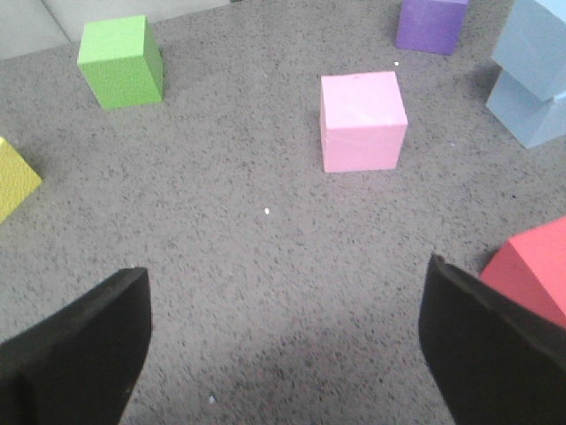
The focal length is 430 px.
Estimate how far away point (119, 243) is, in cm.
35.6
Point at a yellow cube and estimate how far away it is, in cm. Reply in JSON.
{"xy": [20, 181], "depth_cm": 37.6}
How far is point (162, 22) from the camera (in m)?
0.522
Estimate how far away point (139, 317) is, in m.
0.098
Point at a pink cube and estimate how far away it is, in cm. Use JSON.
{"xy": [363, 111], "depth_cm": 34.1}
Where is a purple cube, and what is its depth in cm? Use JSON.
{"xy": [429, 22], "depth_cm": 43.4}
